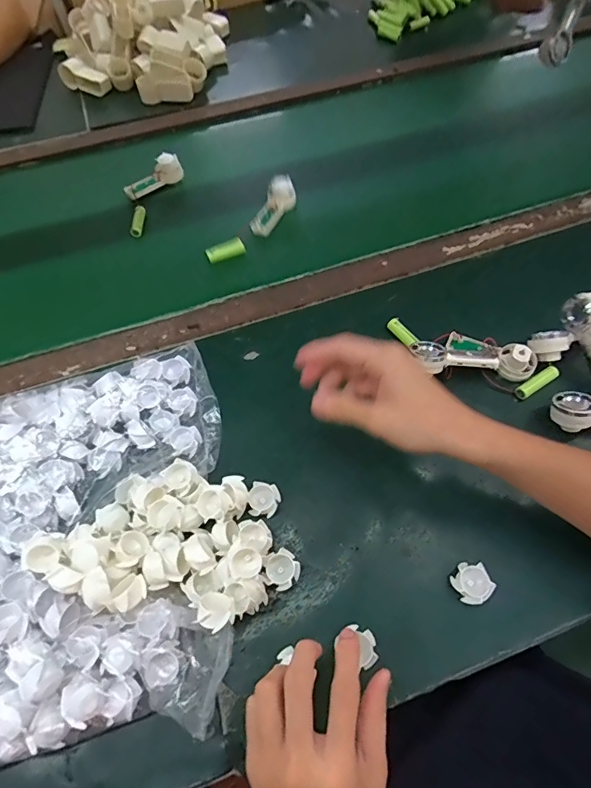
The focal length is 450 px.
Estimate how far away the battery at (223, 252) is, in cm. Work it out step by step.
Edges: (207, 258), (244, 244)
Physical span ≈ 5.2 cm
Span in the image = √((244 − 207)² + (258 − 244)²) = 40 px
Depth = focal length × physical span / span in the image = 450 × 5.2 / 40 = 58.5 cm
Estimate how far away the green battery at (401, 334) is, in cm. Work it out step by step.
Edges: (391, 318), (416, 344)
Physical span ≈ 4.1 cm
Span in the image = √((416 − 391)² + (344 − 318)²) = 36 px
Depth = focal length × physical span / span in the image = 450 × 4.1 / 36 = 51.2 cm
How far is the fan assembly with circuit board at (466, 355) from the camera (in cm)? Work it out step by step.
Edges: (409, 349), (538, 362)
Physical span ≈ 13.9 cm
Span in the image = √((538 − 409)² + (362 − 349)²) = 130 px
Depth = focal length × physical span / span in the image = 450 × 13.9 / 130 = 48.1 cm
